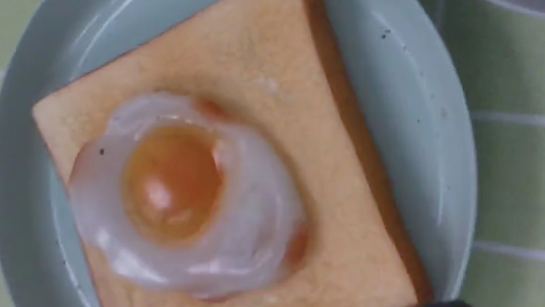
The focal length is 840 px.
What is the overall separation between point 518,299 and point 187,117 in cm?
11.7

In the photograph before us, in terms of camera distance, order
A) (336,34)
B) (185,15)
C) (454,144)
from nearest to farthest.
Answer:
(454,144) < (336,34) < (185,15)

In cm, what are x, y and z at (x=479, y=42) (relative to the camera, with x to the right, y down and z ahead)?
(6.2, -3.3, 25.5)

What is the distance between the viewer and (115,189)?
288 mm

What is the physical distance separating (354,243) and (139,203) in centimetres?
7.5

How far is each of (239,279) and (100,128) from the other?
0.249ft

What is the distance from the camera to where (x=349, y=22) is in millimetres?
269

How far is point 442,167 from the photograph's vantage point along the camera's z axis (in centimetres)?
25.5

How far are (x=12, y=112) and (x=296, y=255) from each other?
0.428ft

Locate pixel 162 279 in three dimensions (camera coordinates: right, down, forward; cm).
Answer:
(-3.7, 4.3, 28.2)

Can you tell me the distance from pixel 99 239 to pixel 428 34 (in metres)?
0.132

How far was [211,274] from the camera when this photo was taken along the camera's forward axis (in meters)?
0.272

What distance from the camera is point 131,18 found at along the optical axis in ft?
1.013

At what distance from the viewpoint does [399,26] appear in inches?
10.15

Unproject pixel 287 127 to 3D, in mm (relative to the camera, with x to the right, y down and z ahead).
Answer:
(5, -8, 263)

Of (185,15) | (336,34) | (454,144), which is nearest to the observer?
(454,144)

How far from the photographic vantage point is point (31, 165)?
0.326 metres

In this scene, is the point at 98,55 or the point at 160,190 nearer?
the point at 160,190

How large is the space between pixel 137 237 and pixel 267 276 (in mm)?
50

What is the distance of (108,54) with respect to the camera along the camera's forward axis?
31.4 centimetres

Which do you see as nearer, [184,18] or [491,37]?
[491,37]

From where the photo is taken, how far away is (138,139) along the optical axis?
0.923 ft
